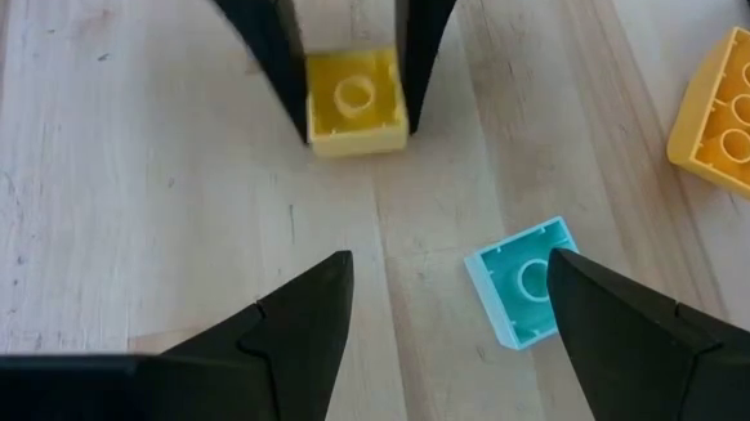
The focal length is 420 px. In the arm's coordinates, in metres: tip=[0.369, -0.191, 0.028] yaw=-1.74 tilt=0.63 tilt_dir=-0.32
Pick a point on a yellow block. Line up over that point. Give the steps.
Yellow block: at (740, 104)
Going straight down, the gripper lands at: (432, 278)
Offset right in the picture: about 0.116 m
Offset up in the picture: about 0.063 m
Picture right, in the arm's axes = (cos(yaw), sin(yaw)) = (cos(-1.74), sin(-1.74)) = (-0.168, -0.986)
Picture up, in the arm's axes = (-sin(yaw), cos(yaw)) = (0.986, -0.168)
Move = offset right * picture right + offset up * picture up = 0.116 * (-0.168, -0.986) + 0.063 * (0.986, -0.168) = (0.043, -0.125) m
Target = tip + move = (0.369, -0.191) + (0.043, -0.125) = (0.412, -0.316) m
Length of the move = sqrt(0.043^2 + (-0.125)^2) = 0.132 m
Lined up already (within 0.02 m)? 0.132 >= 0.02, so no
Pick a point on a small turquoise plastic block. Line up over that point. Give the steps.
Small turquoise plastic block: at (508, 265)
Going straight down, the gripper lands at: (432, 278)
Offset right in the picture: about 0.021 m
Offset up in the picture: about 0.003 m
Picture right, in the arm's axes = (cos(yaw), sin(yaw)) = (cos(-1.74), sin(-1.74)) = (-0.168, -0.986)
Picture up, in the arm's axes = (-sin(yaw), cos(yaw)) = (0.986, -0.168)
Move = offset right * picture right + offset up * picture up = 0.021 * (-0.168, -0.986) + 0.003 * (0.986, -0.168) = (-0.001, -0.021) m
Target = tip + move = (0.369, -0.191) + (-0.001, -0.021) = (0.368, -0.212) m
Length of the move = sqrt((-0.001)^2 + (-0.021)^2) = 0.021 m
Lined up already (within 0.02 m)? 0.021 >= 0.02, so no
